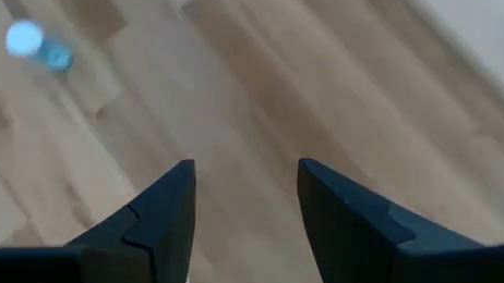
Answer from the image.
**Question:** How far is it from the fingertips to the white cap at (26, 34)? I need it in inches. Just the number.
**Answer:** 9.6

